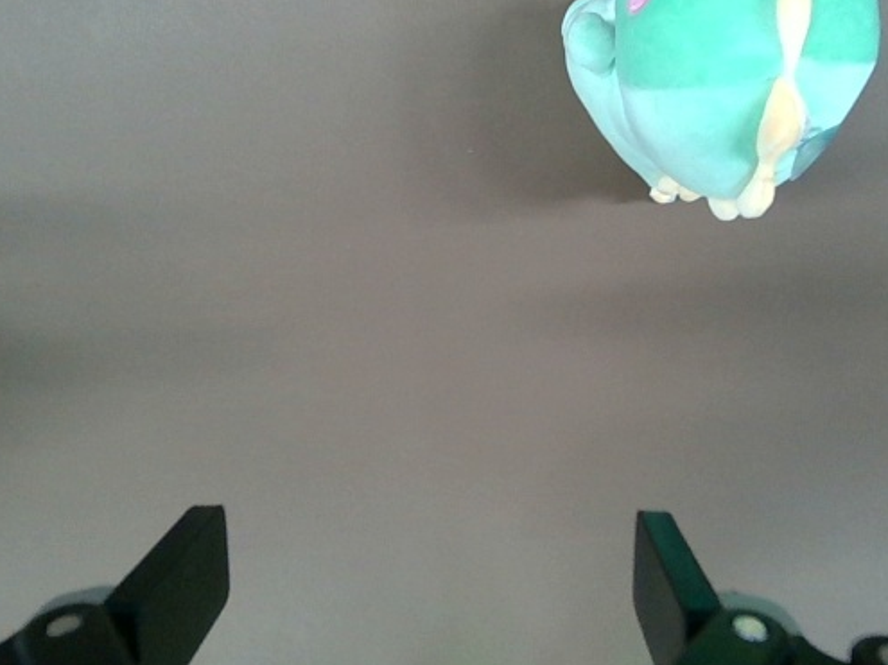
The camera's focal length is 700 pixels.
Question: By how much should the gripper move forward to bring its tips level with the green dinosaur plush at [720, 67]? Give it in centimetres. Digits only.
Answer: 11.2

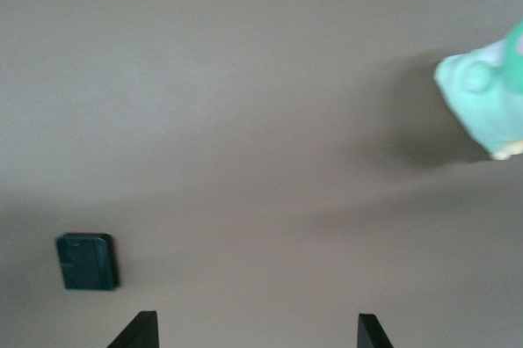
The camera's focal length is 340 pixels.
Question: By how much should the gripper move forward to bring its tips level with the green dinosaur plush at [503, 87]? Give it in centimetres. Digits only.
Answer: 13.0

